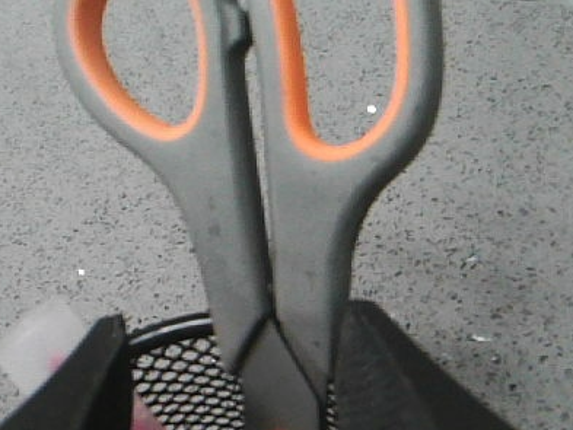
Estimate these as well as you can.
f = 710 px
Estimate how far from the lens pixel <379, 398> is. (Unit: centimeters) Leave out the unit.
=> 9.2
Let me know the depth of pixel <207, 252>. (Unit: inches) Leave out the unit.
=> 4.6
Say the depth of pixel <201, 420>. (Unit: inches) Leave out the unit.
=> 5.9
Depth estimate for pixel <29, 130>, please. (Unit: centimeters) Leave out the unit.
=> 38.3
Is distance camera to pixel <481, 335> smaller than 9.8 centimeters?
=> No.
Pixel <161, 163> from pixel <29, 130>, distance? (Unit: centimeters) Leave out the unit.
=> 29.5
